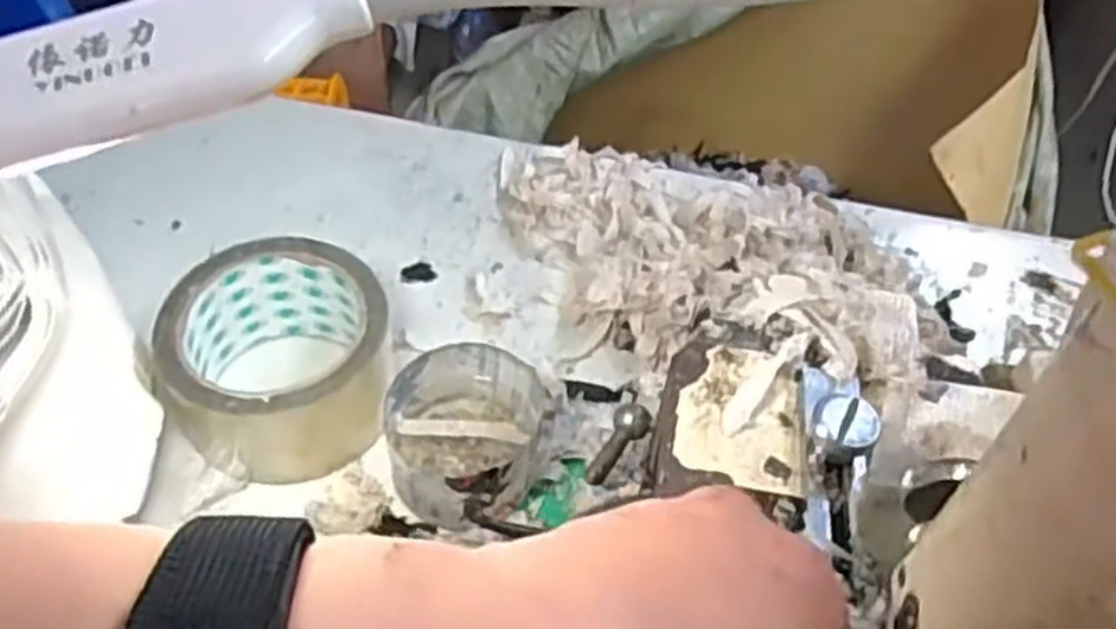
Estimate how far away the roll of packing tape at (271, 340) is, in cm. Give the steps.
Edges: (274, 236), (273, 484)
Real span ≈ 11.6 cm
Apparent span = √((274 - 273)² + (484 - 236)²) = 248 px
Focal length ≈ 960 px
Distance = focal length · real span / apparent span = 960 · 11.6 / 248 = 44.9 cm
